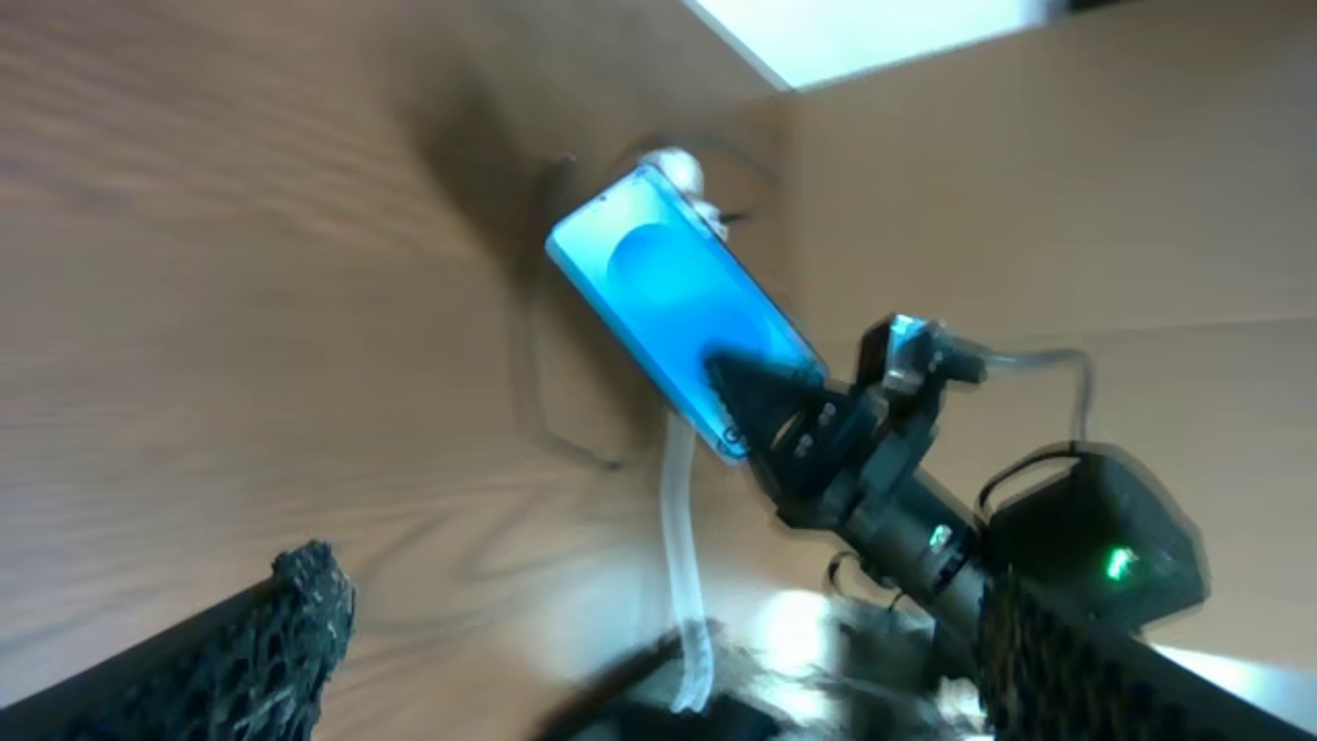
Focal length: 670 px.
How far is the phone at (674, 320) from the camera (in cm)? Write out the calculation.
Physical size ≈ 7.2 cm
Opposite edges: (635, 353), (739, 266)
Size in pixels = √((739 − 635)² + (353 − 266)²) = 136 px
Depth = focal length × physical size ÷ size in pixels = 670 × 7.2 ÷ 136 = 35.5 cm
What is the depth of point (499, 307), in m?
0.514
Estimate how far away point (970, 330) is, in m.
0.938
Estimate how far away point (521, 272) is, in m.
0.536
